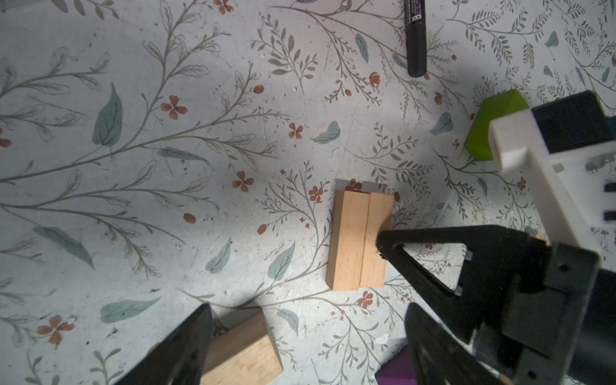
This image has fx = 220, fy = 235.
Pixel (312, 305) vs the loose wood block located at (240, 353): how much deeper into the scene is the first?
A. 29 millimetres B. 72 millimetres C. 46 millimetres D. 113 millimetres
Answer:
C.
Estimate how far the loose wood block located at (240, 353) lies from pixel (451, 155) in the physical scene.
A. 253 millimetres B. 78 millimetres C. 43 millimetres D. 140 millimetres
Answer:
A.
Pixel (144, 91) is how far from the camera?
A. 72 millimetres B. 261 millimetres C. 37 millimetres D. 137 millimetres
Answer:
D.
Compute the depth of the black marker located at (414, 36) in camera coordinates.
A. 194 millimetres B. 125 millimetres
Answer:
A.
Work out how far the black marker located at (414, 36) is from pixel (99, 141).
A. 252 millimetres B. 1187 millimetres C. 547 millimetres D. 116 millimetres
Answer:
A.
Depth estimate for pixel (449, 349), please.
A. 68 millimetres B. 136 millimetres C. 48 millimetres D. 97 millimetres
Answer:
A.
